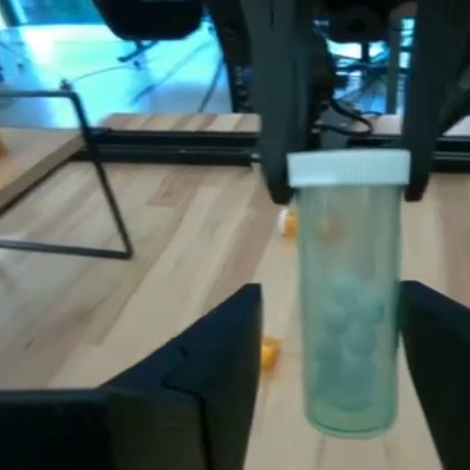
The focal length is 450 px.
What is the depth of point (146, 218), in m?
0.548
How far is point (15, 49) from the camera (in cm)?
415.8
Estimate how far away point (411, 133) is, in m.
0.098
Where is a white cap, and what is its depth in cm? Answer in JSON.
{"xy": [344, 167], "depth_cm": 9.0}
